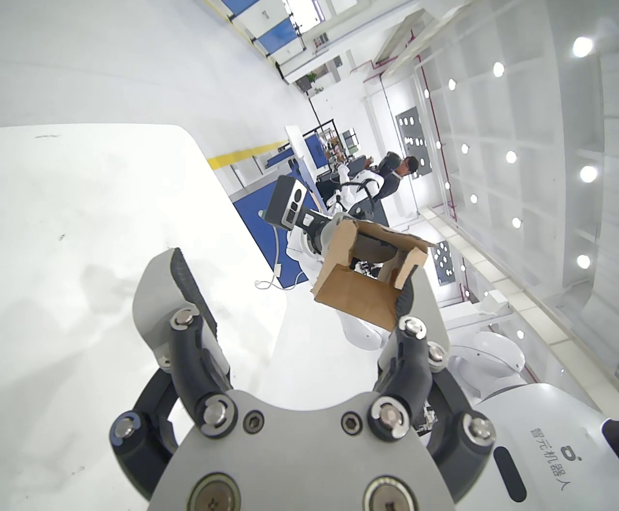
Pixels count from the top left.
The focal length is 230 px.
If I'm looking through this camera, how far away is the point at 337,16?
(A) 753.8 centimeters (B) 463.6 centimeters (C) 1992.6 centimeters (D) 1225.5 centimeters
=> B
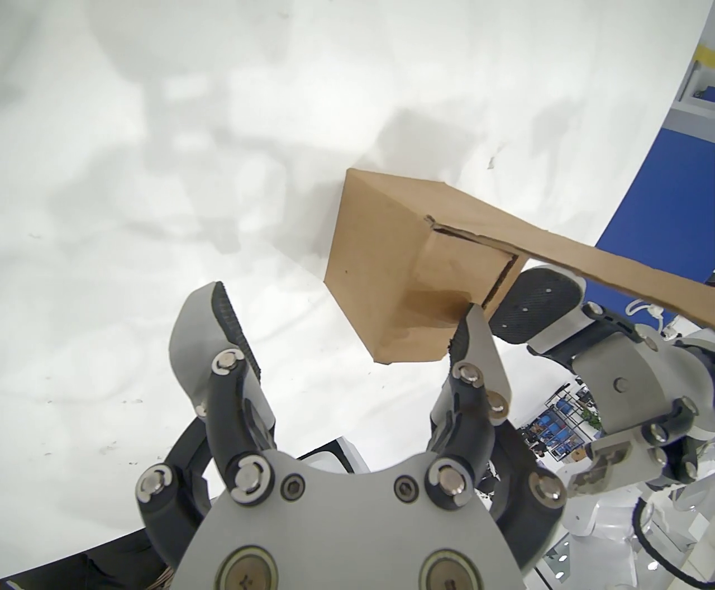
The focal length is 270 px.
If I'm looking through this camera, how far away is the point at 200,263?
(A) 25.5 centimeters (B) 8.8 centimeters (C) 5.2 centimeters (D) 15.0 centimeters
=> D
